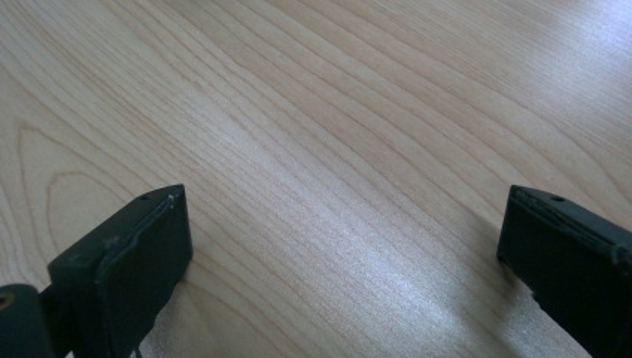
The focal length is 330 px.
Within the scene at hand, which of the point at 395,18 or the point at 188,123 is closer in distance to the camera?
the point at 188,123

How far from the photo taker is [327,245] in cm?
9.9

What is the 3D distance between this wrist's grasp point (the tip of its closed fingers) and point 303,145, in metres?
0.02

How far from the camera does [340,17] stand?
5.73 inches

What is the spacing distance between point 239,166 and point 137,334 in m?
0.06

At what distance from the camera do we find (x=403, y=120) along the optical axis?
12.0 centimetres

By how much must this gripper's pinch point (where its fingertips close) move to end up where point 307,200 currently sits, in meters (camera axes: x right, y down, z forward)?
(-0.011, 0.001, -0.007)

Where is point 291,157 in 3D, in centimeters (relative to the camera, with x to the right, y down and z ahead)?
(-0.8, -0.7, 11.3)

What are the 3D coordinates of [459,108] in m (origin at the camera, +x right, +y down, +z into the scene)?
(0.055, -0.027, 0.122)

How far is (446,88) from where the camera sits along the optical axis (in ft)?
0.41

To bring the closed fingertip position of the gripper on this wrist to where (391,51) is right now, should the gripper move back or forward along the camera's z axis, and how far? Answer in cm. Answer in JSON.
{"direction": "forward", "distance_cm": 2.3}

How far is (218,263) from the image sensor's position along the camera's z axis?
0.318ft

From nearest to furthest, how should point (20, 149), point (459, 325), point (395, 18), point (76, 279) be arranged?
1. point (76, 279)
2. point (459, 325)
3. point (20, 149)
4. point (395, 18)

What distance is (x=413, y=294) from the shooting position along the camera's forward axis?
0.09 metres

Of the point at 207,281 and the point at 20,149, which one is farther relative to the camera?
the point at 20,149

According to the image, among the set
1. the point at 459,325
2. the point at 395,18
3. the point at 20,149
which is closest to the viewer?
the point at 459,325

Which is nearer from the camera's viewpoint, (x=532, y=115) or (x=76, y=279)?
(x=76, y=279)

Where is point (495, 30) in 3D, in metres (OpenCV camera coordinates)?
(0.079, -0.065, 0.141)

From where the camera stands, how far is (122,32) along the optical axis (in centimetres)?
14.3

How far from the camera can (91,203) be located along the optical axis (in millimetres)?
106

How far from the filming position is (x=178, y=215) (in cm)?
7.9

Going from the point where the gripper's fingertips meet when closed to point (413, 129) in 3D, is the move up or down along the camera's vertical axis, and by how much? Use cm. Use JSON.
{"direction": "up", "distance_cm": 2.5}

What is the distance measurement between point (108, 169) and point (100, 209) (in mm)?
15

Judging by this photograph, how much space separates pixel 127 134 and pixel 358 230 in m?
0.09

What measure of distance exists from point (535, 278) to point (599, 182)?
6.0 centimetres

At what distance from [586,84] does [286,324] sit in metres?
0.14
